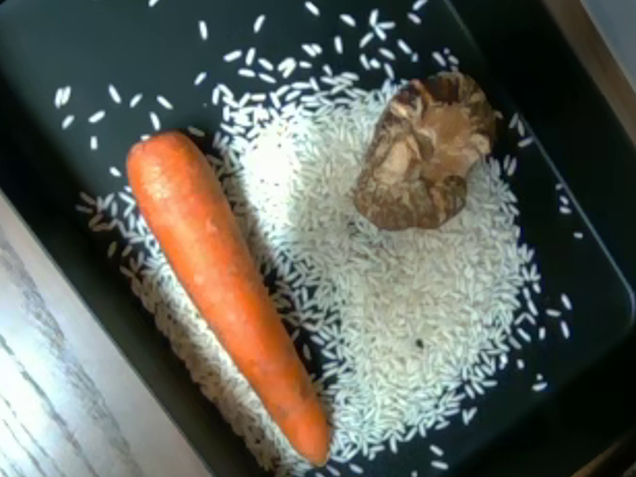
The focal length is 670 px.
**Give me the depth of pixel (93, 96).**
Approximately 25.1 cm.

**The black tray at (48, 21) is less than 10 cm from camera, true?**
No.

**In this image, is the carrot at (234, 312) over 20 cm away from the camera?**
Yes.

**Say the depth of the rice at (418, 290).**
Approximately 26.7 cm.

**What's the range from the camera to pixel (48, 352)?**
Approximately 25.2 cm.

